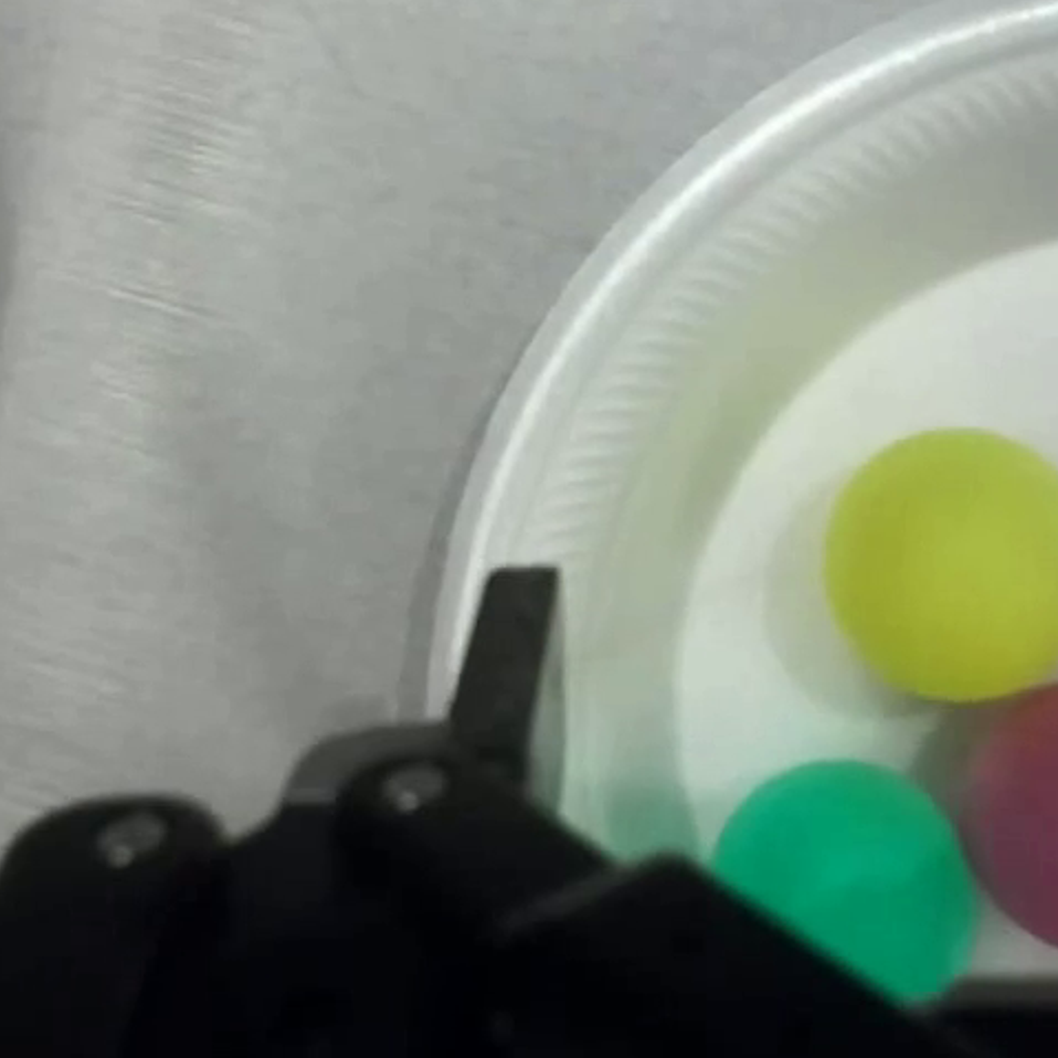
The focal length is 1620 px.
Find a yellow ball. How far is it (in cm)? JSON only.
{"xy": [961, 537], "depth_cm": 22.5}
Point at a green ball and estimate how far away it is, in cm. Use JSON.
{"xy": [833, 853], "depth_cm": 22.5}
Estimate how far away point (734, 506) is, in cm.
25.6
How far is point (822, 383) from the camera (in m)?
0.255
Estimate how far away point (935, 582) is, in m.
0.224
